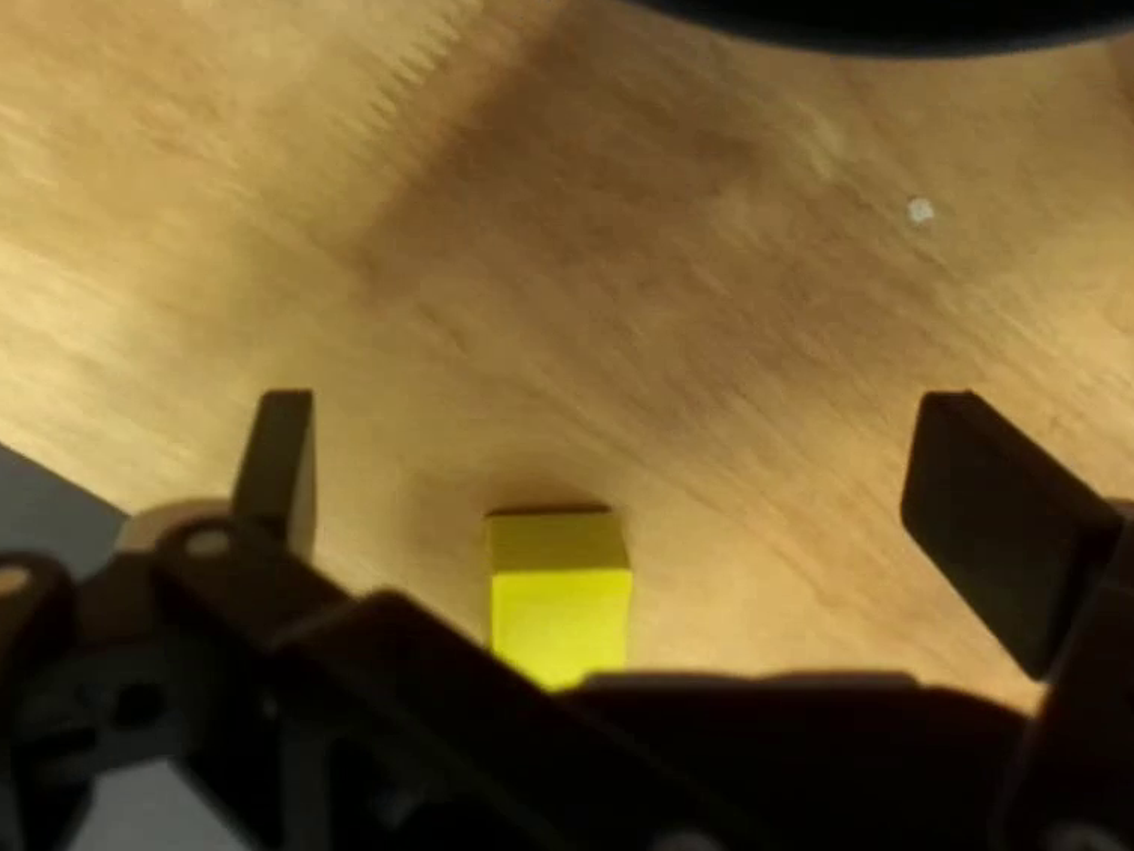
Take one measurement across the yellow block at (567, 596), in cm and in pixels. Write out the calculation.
True span ≈ 2.8 cm
Edges: (488, 600), (631, 594)
Span in pixels = √((631 − 488)² + (600 − 594)²) = 143 px
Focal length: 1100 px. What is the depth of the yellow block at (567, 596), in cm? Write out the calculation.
Distance from the camera = focal length × true span / span in pixels = 1100 × 2.8 / 143 = 21.5 cm
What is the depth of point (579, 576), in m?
0.217
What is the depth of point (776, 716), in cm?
9.3
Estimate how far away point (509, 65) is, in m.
0.186
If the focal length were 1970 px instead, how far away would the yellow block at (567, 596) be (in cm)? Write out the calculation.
Distance from the camera = focal length × true span / span in pixels = 1970 × 2.8 / 143 = 38.6 cm
